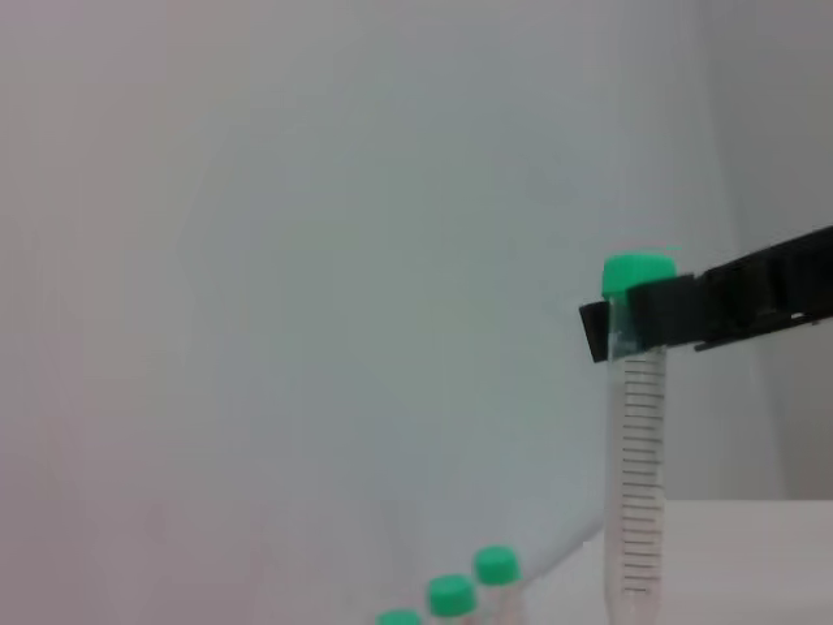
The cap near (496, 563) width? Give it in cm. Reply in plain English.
roughly 2.0 cm
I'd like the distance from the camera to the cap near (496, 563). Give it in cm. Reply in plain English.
Roughly 36.3 cm from the viewpoint.
